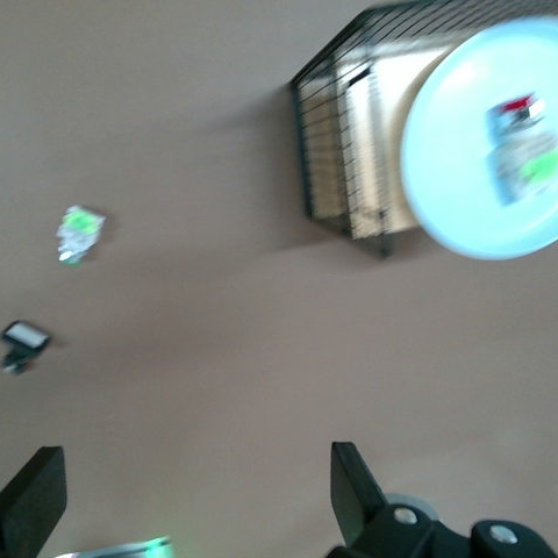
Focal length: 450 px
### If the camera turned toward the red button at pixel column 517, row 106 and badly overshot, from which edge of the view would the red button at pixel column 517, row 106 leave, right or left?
left

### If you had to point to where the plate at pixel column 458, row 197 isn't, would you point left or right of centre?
left

